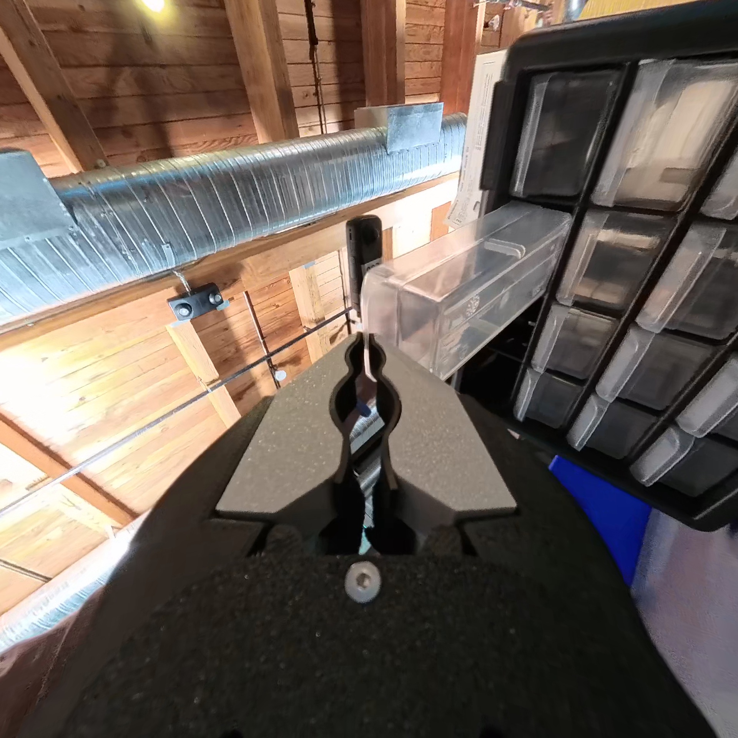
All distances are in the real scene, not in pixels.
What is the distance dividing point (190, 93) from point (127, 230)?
1316mm

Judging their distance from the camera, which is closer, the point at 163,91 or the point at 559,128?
the point at 559,128

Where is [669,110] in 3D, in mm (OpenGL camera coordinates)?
(137, 118, -141)

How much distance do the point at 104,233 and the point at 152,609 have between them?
1847 millimetres

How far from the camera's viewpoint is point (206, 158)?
1.599 metres

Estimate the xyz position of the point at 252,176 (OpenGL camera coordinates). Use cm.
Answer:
(-64.8, 107.0, -171.9)

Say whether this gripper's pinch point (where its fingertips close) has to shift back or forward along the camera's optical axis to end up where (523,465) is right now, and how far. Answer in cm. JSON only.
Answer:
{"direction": "back", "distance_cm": 7.9}

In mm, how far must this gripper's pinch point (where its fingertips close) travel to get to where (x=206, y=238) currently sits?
1889

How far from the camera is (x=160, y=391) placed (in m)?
2.717

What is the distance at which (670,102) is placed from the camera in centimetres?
14.0

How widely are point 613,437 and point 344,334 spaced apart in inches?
156.38

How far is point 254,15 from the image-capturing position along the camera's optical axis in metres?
1.857

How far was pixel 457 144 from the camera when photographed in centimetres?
287.3

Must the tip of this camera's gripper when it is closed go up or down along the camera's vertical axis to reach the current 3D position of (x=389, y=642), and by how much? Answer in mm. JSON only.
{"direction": "down", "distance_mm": 53}

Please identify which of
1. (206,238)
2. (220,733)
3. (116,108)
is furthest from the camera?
(116,108)

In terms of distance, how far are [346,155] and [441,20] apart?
2.581 metres

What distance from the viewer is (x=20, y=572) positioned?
2.420 m

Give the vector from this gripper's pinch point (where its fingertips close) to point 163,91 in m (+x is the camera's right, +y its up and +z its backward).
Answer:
(-1.276, 1.712, -1.776)

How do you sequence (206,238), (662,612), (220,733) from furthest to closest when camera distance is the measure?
(206,238), (662,612), (220,733)

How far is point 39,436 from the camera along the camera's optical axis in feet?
7.212

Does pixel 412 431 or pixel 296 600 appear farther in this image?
pixel 412 431

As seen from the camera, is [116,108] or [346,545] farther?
[116,108]

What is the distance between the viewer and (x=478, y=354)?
28.9 centimetres

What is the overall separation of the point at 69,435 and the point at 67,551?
1.122m

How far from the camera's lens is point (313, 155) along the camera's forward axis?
6.370 ft

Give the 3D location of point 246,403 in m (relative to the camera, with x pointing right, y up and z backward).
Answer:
(-1.370, -0.389, -3.465)

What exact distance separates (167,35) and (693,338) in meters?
2.925
